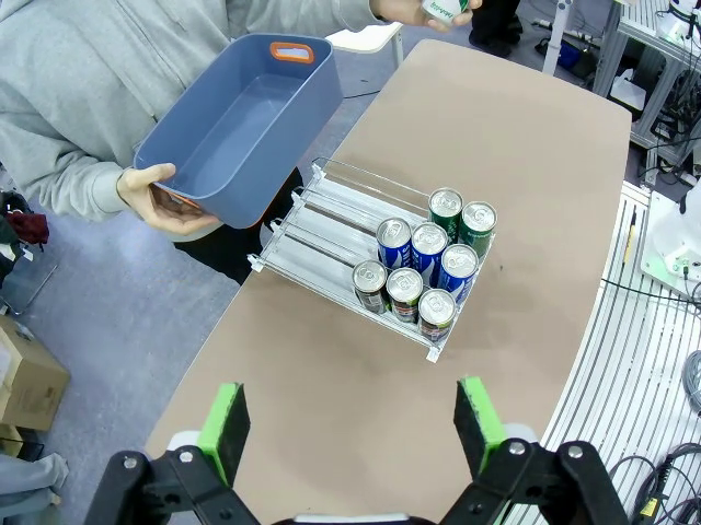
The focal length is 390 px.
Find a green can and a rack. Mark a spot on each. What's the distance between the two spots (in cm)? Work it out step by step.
Green can: pixel (478, 219), depth ≈ 55.0 cm
Rack: pixel (314, 248), depth ≈ 72.6 cm
Difference in the image plane ≈ 25.4 cm
Depth difference = 72.6 − 55.0 = 17.6 cm
Total distance = √(difference in the image plane² + depth difference²) = √(25.4² + 17.6²) = 30.9 cm
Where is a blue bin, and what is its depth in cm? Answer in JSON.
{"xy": [242, 126], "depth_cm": 57.1}
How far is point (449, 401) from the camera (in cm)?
59.0
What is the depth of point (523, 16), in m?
2.258
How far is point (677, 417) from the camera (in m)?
0.598
